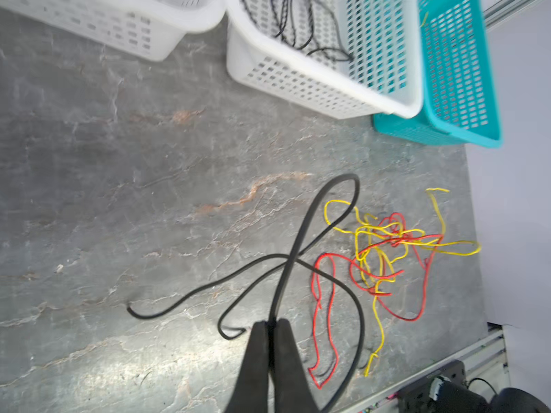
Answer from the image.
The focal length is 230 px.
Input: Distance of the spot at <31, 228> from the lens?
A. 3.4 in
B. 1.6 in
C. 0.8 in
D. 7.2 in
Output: D
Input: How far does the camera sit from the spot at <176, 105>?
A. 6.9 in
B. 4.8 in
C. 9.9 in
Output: C
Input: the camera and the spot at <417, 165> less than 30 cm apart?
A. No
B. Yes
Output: A
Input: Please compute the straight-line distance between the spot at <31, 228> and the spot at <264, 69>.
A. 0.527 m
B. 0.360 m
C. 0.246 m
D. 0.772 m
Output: C
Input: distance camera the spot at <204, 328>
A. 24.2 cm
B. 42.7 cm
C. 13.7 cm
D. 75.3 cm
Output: A
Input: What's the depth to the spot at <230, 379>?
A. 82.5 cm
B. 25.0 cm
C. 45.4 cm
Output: B
